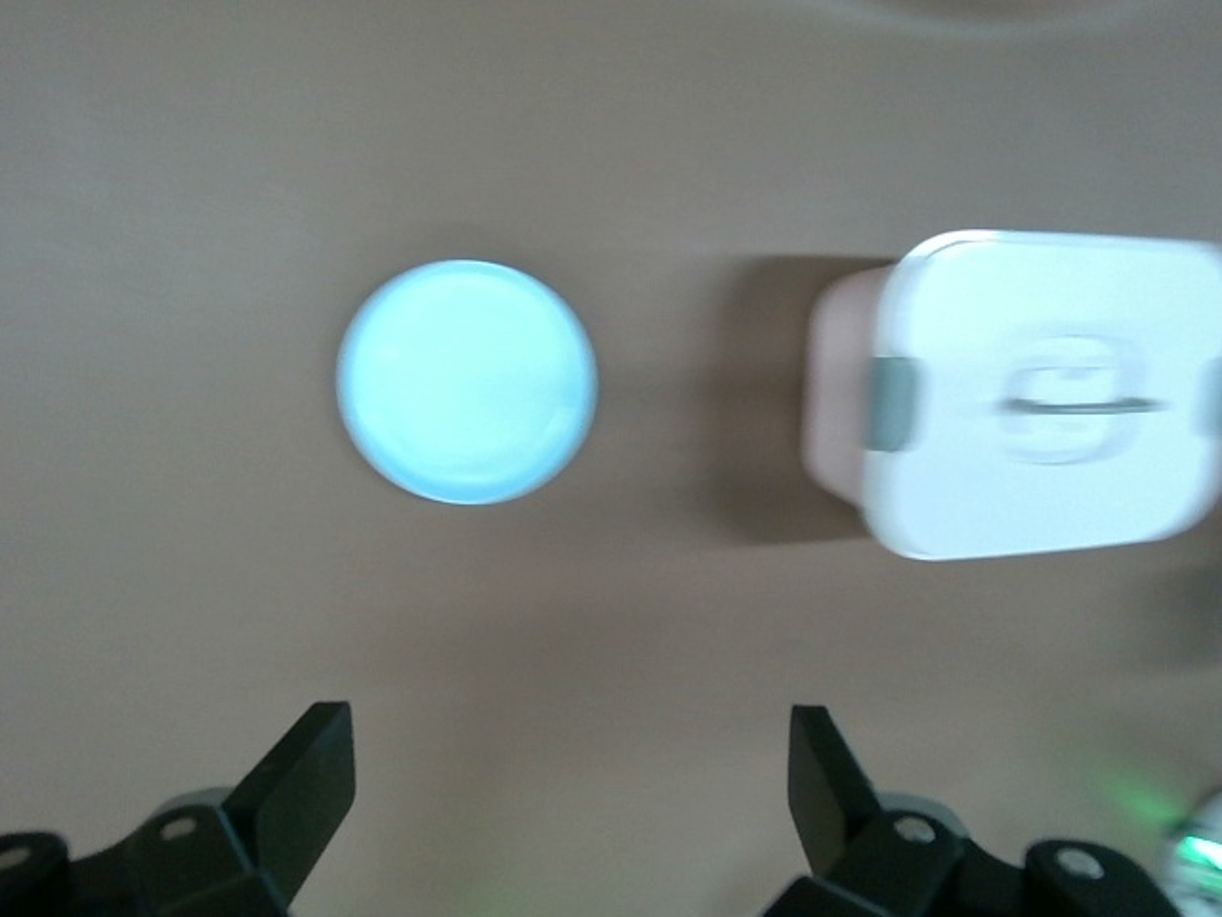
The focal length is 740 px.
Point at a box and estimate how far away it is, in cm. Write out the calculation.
Position in the image: (1039, 392)
Edges: (1011, 232), (1011, 554)
Size in pixels = 554 - 232 = 322 px
Real size ≈ 24.1 cm
Distance from the camera = focal length × real size / size in pixels = 740 × 24.1 / 322 = 55.4 cm
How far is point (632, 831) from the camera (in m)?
0.70
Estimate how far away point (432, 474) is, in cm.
58.0
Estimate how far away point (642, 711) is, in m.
0.68
